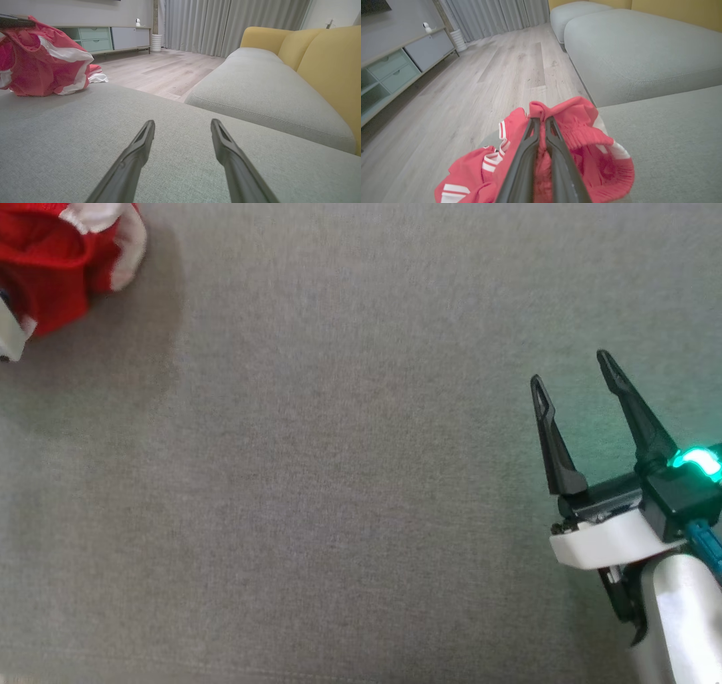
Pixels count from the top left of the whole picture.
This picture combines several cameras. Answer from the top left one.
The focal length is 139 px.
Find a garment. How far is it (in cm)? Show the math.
Pixel: (42, 70)
Edges: (50, 26), (50, 94)
Size in the image = 94 - 26 = 68 px
True size ~ 15.7 cm
Depth = focal length * true size / size in the image = 139 * 15.7 / 68 = 32.1 cm
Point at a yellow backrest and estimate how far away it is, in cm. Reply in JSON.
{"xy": [324, 62], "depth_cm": 76.4}
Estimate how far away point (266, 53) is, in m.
1.756
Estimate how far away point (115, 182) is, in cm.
5.9
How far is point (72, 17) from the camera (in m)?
1.805
